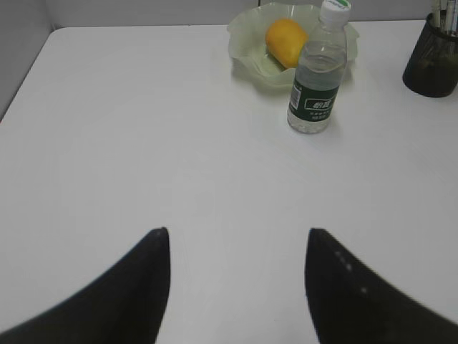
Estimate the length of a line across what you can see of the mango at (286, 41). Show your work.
True size ≈ 6.6 cm
Edge pixels: (273, 56), (301, 27)
Size in pixels = √((301 - 273)² + (56 - 27)²) = 40 px
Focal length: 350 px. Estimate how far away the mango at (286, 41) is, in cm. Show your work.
Distance from the camera = focal length × true size / size in pixels = 350 × 6.6 / 40 = 57.8 cm
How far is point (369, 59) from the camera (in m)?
0.61
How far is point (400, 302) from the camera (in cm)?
7.6
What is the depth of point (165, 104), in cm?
52.4
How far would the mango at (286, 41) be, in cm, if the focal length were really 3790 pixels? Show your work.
Distance from the camera = focal length × true size / size in pixels = 3790 × 6.6 / 40 = 625.4 cm
